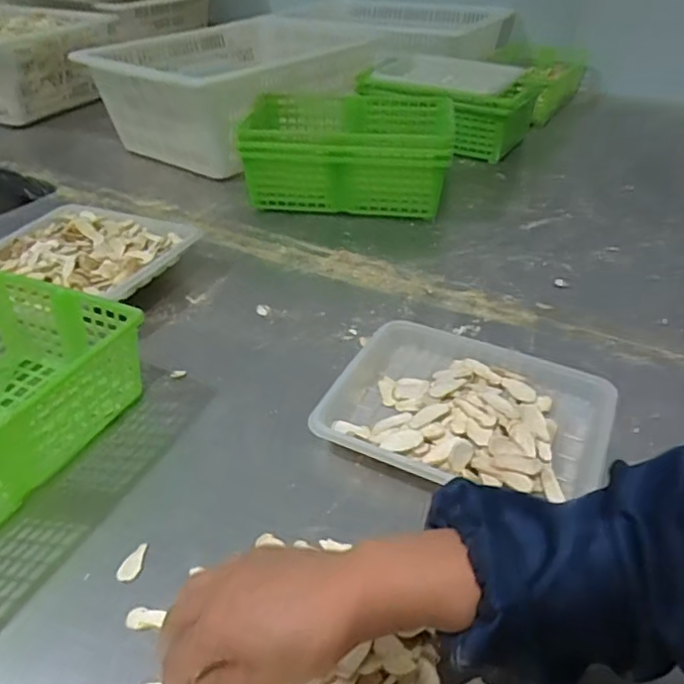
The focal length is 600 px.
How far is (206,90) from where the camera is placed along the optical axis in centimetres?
103.4

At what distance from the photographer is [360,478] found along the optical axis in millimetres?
559

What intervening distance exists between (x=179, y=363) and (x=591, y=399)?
1.508 feet

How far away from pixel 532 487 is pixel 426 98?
880mm

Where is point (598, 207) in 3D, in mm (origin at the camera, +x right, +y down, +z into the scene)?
(441, -231, 1025)

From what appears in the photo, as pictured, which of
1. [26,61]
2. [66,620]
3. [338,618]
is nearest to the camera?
[338,618]

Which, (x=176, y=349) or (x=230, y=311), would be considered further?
(x=230, y=311)

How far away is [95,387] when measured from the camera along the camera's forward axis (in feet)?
1.96

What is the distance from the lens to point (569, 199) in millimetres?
1055

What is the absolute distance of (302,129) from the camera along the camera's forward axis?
120.5cm

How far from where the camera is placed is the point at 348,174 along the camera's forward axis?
99.3 cm

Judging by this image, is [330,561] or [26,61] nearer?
[330,561]

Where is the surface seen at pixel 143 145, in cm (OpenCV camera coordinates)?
(-42.5, -42.1, 128.1)

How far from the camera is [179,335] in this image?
0.75m

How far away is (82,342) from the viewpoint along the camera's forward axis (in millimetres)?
658

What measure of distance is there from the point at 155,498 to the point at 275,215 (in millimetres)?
618

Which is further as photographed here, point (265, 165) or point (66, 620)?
point (265, 165)

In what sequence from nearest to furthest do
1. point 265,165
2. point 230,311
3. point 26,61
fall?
point 230,311, point 265,165, point 26,61

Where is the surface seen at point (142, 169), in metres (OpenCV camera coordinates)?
(-0.433, -0.375, 1.297)

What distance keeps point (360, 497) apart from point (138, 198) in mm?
796

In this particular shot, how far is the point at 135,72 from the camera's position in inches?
44.05

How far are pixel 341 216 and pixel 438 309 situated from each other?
324 millimetres

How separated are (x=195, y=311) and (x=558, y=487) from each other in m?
0.50
